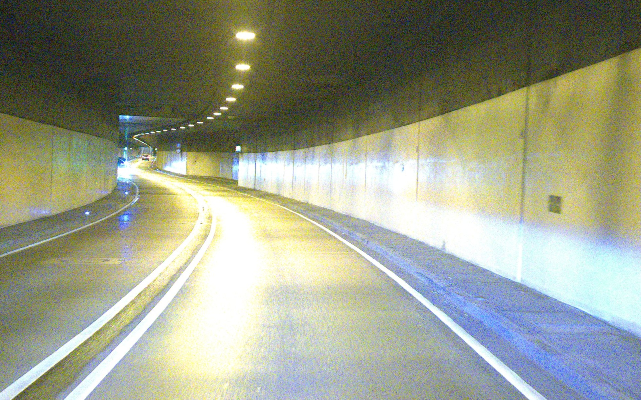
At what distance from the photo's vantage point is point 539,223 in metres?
14.9

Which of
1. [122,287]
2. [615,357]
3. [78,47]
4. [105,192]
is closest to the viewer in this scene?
[615,357]

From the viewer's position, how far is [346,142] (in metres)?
44.3

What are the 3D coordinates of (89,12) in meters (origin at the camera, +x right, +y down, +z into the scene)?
(-4.82, -3.86, 24.13)

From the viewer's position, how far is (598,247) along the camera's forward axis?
12071 millimetres

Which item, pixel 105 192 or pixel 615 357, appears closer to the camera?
pixel 615 357

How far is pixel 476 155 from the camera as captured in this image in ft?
64.1

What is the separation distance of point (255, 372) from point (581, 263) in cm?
508

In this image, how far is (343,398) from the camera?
7.93m

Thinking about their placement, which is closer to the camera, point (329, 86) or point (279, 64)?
point (279, 64)

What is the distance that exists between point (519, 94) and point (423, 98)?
10.2m

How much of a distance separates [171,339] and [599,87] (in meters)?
5.28

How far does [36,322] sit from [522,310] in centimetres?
514

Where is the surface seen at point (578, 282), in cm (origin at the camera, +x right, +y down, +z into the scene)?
(291, 97, 1283)

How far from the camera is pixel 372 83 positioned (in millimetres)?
36578

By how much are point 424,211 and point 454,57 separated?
15.6ft

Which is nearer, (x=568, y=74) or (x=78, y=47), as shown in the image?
(x=568, y=74)

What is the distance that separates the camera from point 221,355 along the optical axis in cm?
985

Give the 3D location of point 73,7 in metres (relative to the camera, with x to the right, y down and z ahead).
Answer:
(-4.97, -3.81, 23.22)

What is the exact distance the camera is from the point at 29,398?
7.90 meters

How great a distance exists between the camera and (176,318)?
12302 mm

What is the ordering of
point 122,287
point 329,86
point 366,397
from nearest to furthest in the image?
1. point 366,397
2. point 122,287
3. point 329,86

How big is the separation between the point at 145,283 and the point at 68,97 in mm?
20478
